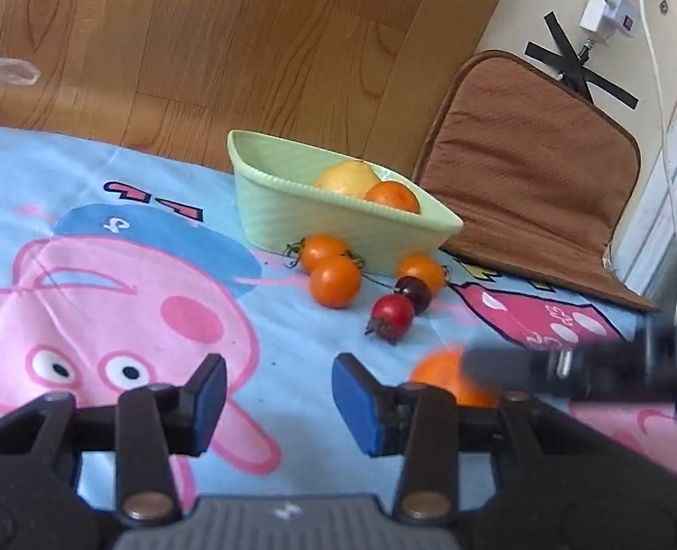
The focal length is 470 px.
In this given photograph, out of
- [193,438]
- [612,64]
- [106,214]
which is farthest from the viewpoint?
[612,64]

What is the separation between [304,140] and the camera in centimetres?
51.5

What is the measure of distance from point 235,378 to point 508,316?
0.768 feet

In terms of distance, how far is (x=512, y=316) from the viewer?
351mm

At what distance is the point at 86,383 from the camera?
15.7 cm

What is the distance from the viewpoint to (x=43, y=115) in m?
0.40

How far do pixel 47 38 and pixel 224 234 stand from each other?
32.9 centimetres

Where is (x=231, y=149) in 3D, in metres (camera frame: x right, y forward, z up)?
(-0.076, 0.323, 0.090)

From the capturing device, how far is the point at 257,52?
44.9 centimetres

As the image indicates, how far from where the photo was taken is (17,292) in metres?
0.18

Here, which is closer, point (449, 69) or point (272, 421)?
point (272, 421)

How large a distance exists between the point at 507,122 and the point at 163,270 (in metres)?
0.46

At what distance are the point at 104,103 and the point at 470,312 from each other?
0.41m

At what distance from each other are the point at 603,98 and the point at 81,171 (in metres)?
0.66

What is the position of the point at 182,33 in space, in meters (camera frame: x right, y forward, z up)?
(-0.156, 0.417, 0.248)

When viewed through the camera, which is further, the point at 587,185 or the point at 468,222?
the point at 587,185

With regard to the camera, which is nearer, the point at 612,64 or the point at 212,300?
the point at 212,300

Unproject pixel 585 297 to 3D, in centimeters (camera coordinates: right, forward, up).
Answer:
(27.4, 47.0, -2.7)

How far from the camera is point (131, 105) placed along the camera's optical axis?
44.5 cm

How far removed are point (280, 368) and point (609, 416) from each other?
22.1cm

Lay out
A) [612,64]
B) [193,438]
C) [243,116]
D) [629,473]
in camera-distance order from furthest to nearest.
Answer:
[612,64], [243,116], [193,438], [629,473]

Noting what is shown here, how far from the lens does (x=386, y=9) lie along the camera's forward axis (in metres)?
0.44

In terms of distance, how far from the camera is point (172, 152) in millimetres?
457
